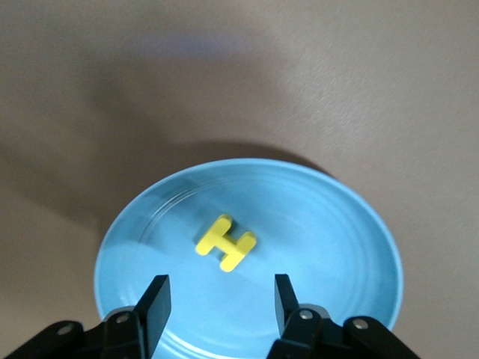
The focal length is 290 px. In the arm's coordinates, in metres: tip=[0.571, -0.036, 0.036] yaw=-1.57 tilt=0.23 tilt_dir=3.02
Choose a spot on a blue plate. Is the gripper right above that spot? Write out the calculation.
Blue plate: at (337, 247)
Going straight down, the gripper lands at: (225, 257)
Error right in the picture: about 0.075 m
Error up in the picture: about 0.003 m
Picture right, in the arm's axes = (cos(yaw), sin(yaw)) = (cos(-1.57), sin(-1.57)) = (0.001, -1.000)
Picture up, in the arm's axes = (-sin(yaw), cos(yaw)) = (1.000, 0.001)
Move = error right * picture right + error up * picture up = 0.075 * (0.001, -1.000) + 0.003 * (1.000, 0.001) = (0.003, -0.075) m
Target = tip + move = (0.571, -0.036) + (0.003, -0.075) = (0.574, -0.111) m
Length of the move = sqrt(0.003^2 + (-0.075)^2) = 0.075 m
Lined up (within 0.02 m)? 0.075 >= 0.02, so no
